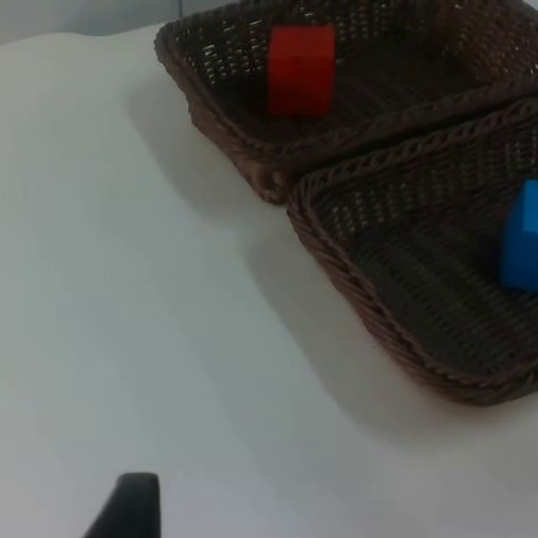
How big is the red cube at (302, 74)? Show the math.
Actual size ≈ 6.6 cm
Edge pixels: (302, 26), (302, 115)
Apparent size = 115 − 26 = 89 px
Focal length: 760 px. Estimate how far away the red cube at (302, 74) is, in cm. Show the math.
Distance from the camera = focal length × actual size / apparent size = 760 × 6.6 / 89 = 56.4 cm
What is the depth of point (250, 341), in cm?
49.0
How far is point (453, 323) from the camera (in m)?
0.478
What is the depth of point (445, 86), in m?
0.629
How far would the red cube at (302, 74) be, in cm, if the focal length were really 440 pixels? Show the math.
Distance from the camera = focal length × actual size / apparent size = 440 × 6.6 / 89 = 32.6 cm
